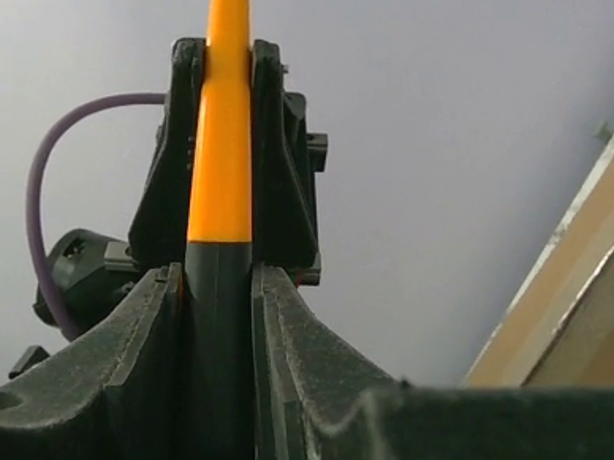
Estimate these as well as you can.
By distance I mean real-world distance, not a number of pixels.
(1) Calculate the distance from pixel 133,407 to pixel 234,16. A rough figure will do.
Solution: 136 millimeters
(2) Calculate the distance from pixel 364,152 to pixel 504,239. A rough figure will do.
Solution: 218 millimeters
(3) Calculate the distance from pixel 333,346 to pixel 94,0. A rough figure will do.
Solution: 790 millimeters
